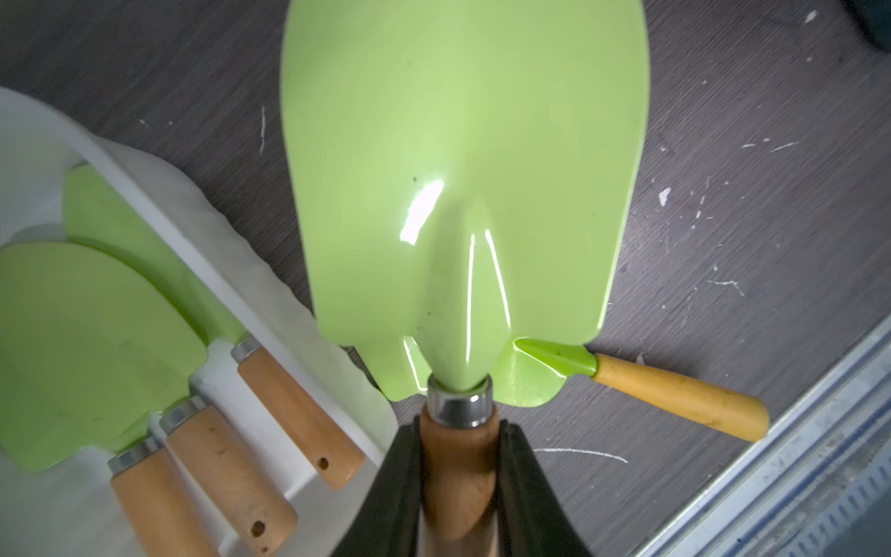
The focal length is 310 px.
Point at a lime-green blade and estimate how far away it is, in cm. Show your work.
Pixel: (100, 351)
Opposite edges: (103, 253), (103, 447)
Apparent span = 447 - 253 = 194 px
Actual span ≈ 9.4 cm
Distance = focal length · actual span / apparent span = 310 · 9.4 / 194 = 15.0 cm
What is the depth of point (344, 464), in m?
0.157
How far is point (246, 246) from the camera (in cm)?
16.4
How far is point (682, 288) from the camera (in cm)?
21.0
